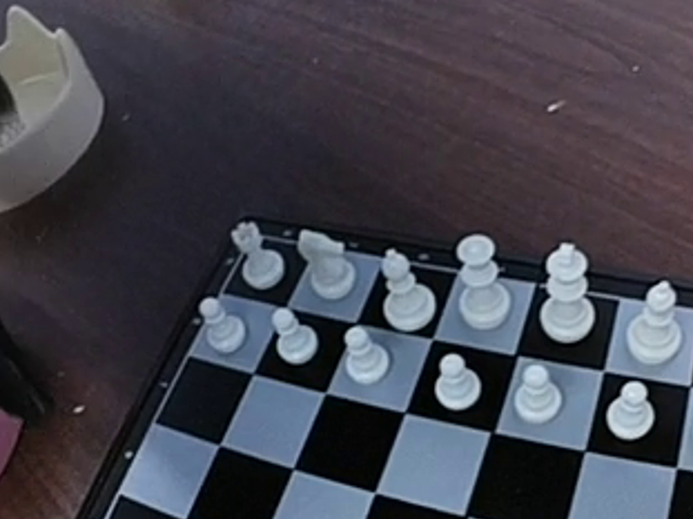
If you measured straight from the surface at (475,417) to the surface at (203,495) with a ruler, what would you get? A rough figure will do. Approx. 10 centimetres
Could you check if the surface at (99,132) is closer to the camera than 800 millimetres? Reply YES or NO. YES
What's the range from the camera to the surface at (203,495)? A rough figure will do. Approx. 26 centimetres
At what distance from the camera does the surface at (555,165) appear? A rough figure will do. Approx. 34 centimetres
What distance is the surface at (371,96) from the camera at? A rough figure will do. Approx. 40 centimetres
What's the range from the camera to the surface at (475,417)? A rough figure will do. Approx. 26 centimetres
